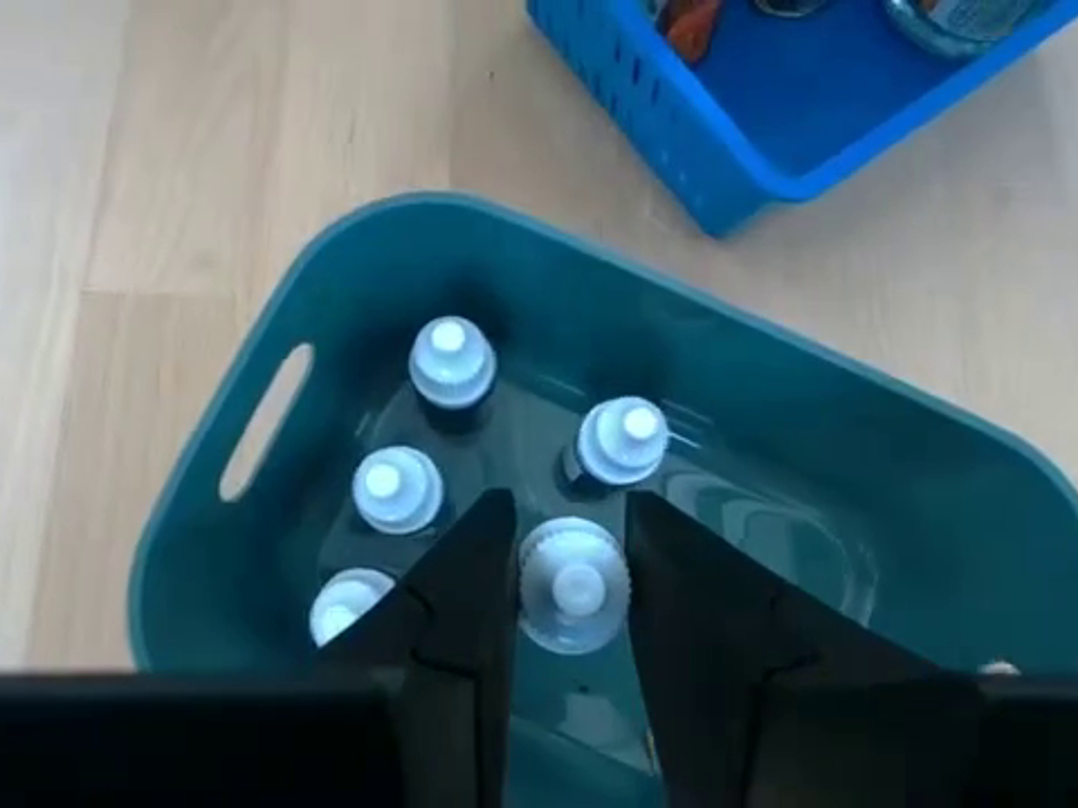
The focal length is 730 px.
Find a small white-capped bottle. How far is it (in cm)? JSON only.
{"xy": [398, 485], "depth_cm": 13.9}
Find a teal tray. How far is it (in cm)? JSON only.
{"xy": [876, 492], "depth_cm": 16.0}
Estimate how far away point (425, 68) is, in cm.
20.7
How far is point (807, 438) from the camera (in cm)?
15.6
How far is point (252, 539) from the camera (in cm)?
15.1
